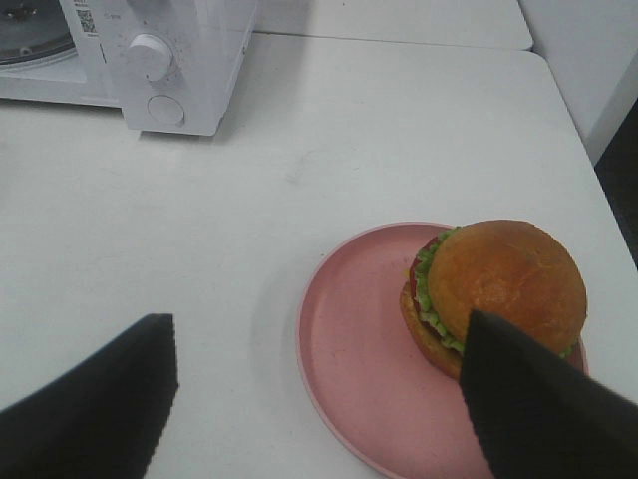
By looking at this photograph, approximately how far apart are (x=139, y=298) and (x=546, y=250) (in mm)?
309

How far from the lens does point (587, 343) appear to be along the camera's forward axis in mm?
397

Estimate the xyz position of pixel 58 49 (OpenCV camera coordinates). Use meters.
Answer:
(-0.283, -0.185, 0.546)

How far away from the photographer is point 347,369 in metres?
0.367

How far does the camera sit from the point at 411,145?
551mm

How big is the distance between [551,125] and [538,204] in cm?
13.9

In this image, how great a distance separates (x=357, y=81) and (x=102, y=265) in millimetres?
375

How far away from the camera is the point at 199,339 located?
15.27 inches

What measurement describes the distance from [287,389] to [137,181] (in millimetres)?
265

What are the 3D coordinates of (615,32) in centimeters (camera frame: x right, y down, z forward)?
(31.0, -19.6, 52.6)

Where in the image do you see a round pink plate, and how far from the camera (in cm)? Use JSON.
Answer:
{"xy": [359, 349], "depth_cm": 37.9}

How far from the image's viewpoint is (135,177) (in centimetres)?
50.2

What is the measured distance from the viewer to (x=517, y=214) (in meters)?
0.488

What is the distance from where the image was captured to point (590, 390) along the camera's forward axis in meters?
0.083

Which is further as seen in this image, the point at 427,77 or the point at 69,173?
the point at 427,77

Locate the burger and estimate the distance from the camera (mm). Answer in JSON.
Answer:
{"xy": [494, 287], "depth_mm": 304}

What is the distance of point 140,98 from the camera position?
493mm

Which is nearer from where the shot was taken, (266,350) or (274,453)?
(274,453)

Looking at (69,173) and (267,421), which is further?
(69,173)
